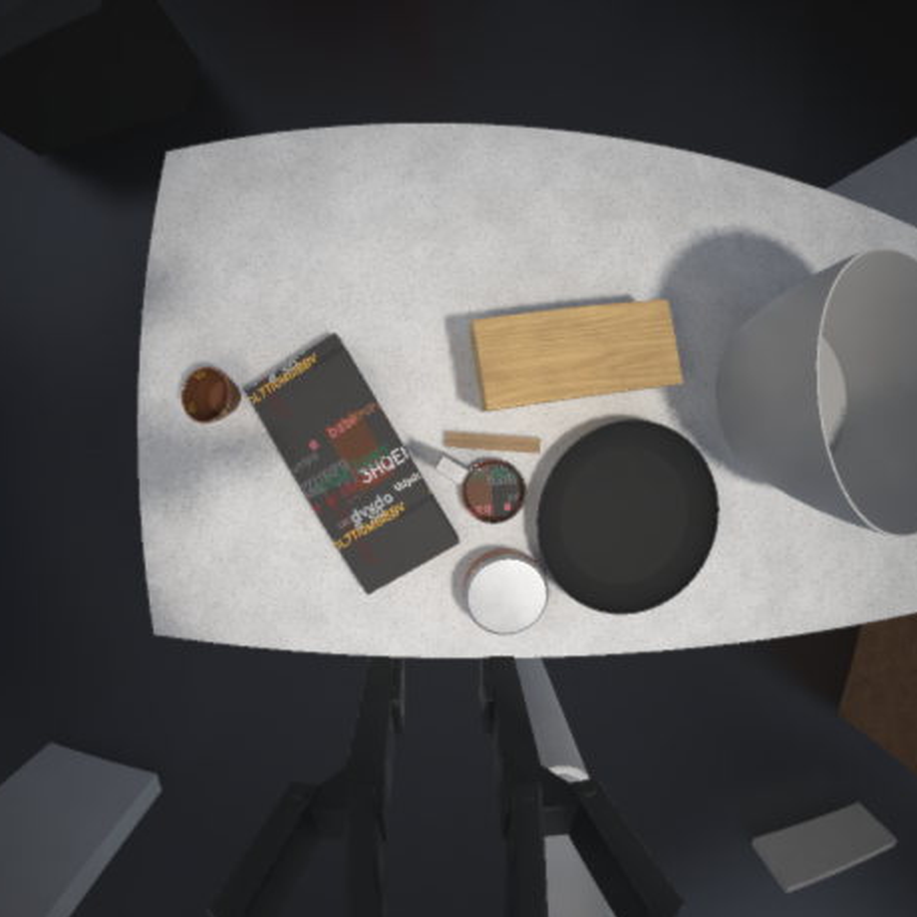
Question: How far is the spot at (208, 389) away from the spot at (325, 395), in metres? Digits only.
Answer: 0.136

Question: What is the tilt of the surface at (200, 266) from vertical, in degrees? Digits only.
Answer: 90

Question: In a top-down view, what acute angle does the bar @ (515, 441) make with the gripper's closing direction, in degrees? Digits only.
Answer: 4

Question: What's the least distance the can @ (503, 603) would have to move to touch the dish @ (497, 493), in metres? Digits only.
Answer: 0.027

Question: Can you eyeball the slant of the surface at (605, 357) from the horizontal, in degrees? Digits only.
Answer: 0

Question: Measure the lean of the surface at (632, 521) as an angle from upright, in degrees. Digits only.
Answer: 90

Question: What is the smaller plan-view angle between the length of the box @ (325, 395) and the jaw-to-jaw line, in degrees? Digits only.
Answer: 60

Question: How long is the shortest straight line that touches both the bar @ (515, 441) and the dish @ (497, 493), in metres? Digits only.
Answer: 0.008

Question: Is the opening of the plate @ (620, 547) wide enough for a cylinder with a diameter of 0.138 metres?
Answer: yes

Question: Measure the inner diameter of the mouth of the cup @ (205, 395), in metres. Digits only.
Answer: 0.051

